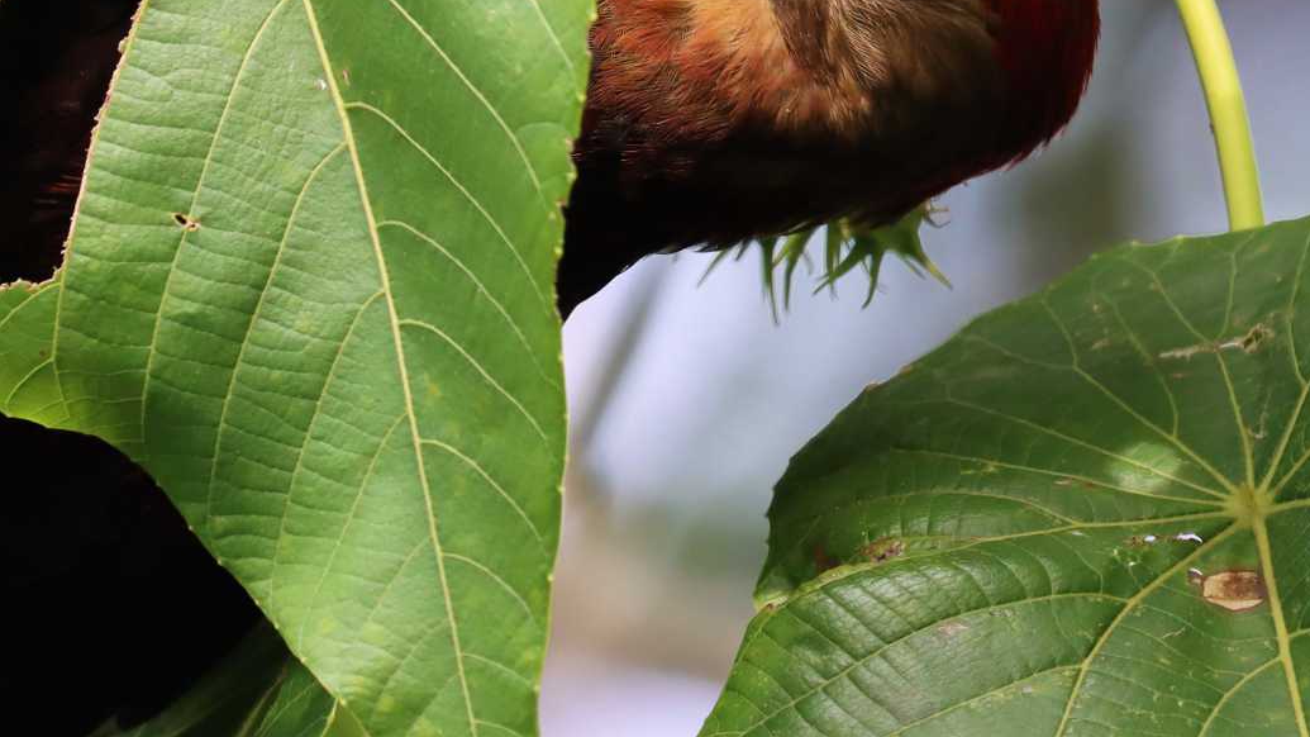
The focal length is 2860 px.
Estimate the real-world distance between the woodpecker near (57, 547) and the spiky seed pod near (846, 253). 0.109 m
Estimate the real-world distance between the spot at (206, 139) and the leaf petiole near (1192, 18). 0.126 m
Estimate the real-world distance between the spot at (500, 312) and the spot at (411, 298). 0.008 m
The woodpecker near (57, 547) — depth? 0.340 m
